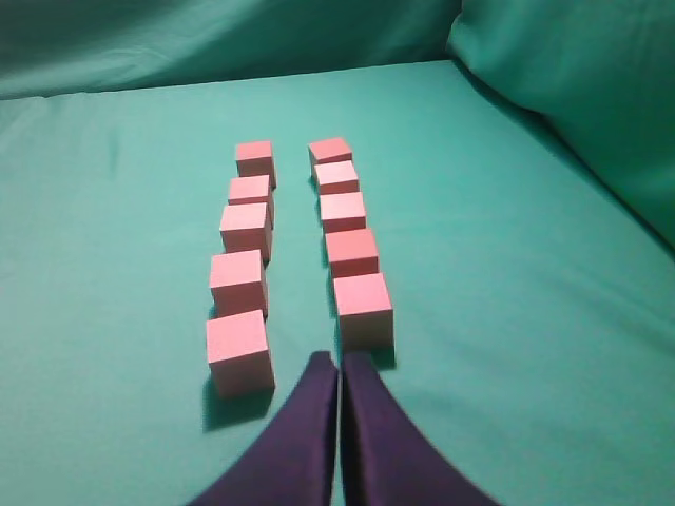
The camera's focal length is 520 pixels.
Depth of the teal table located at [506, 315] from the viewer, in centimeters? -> About 29.8 centimeters.
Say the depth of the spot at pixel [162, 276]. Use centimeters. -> I'd estimate 33.8 centimeters.
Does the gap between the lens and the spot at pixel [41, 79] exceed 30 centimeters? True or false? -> true
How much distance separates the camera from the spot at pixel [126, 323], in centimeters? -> 30.7 centimeters from the camera.
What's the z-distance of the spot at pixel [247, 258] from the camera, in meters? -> It's about 0.314 meters away.
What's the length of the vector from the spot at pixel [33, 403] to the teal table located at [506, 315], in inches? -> About 10.1 inches, straight-line.
